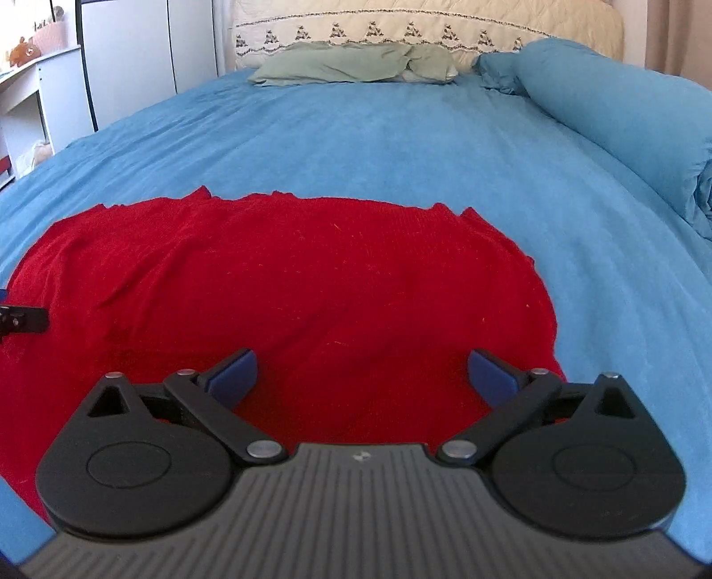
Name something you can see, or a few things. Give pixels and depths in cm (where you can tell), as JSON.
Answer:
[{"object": "rolled blue duvet", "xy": [623, 103]}, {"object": "green pillow", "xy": [351, 62], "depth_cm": 85.5}]

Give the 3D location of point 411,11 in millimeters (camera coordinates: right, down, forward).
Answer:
(205, -1121, 1023)

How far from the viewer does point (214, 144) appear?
39.0 centimetres

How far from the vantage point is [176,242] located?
18.8cm

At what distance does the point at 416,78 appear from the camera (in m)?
0.84

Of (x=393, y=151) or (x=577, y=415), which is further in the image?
(x=393, y=151)

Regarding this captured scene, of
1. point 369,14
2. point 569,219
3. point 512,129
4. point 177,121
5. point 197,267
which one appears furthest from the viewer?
point 369,14

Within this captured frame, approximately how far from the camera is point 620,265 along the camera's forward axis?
18.5 centimetres

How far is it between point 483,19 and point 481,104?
86.9cm

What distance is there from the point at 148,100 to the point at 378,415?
1388mm

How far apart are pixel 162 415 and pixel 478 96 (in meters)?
0.85

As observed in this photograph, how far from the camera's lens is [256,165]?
0.32m

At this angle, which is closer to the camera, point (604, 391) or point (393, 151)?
point (604, 391)

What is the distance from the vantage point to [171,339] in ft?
0.45

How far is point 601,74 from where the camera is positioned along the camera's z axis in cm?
37.9

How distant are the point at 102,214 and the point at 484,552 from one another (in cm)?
34.4

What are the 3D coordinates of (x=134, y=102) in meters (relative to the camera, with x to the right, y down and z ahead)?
(-0.830, -0.652, 0.858)

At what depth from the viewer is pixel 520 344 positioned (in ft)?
0.44
